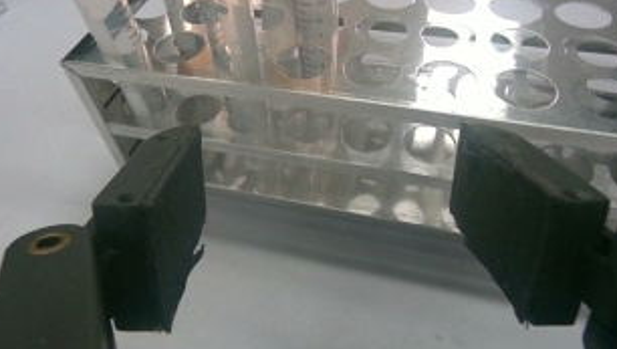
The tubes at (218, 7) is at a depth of 134 mm.
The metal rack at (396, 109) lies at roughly 134 mm from the camera.
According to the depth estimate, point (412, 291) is 172 mm from the camera.
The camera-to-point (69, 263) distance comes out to 63 mm.
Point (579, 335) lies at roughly 160 mm from the camera.
